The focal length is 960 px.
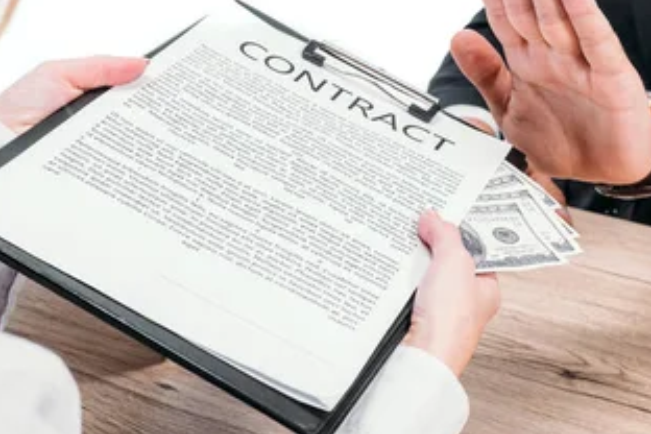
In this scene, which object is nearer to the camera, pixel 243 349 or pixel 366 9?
pixel 243 349

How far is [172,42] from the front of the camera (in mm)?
810

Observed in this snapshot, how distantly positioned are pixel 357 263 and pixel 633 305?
34 cm

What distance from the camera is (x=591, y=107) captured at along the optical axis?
0.91 m

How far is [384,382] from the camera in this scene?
59 cm

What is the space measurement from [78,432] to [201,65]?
17.4 inches

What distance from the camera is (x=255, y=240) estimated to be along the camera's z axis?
64 cm

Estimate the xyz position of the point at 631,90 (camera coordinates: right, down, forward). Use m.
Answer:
(0.27, -0.11, 0.87)

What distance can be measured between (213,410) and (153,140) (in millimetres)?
217

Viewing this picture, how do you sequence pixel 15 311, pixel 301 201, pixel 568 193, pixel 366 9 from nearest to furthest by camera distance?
pixel 301 201
pixel 15 311
pixel 568 193
pixel 366 9

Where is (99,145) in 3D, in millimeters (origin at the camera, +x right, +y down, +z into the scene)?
(-161, -51, 685)

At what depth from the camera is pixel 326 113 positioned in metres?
0.77

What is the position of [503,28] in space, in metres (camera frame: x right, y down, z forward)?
(0.16, -0.17, 0.89)

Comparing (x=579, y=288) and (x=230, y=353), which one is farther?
(x=579, y=288)

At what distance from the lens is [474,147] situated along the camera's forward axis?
2.60ft

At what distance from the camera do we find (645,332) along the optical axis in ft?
2.74

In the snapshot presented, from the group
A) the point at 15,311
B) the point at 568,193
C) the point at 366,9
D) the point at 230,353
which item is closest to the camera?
the point at 230,353

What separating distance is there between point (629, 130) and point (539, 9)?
0.48 ft

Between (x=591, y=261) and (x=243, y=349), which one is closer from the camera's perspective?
(x=243, y=349)

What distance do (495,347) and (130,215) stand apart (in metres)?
0.35

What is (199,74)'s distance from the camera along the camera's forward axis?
77 centimetres

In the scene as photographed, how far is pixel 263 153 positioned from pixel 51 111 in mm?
195

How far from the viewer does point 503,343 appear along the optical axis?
0.82 metres
